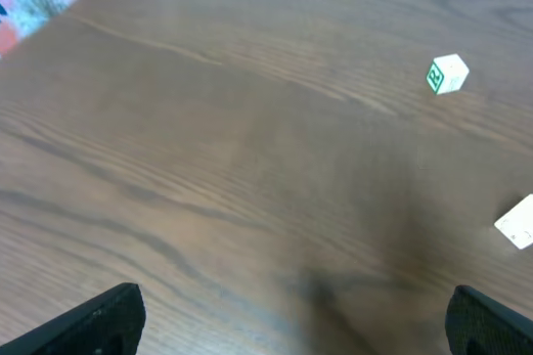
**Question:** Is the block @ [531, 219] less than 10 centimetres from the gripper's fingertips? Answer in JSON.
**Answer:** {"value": false}

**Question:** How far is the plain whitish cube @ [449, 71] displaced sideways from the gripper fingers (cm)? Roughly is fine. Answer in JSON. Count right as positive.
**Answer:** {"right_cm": 18}

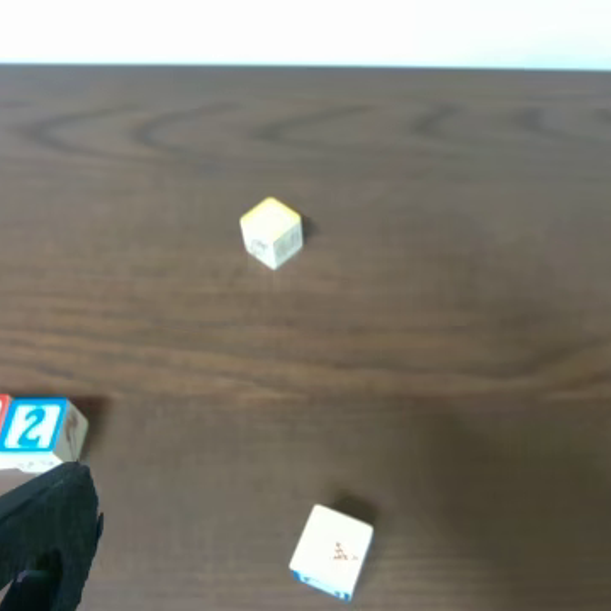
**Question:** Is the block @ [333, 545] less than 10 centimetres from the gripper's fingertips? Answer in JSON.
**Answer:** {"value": false}

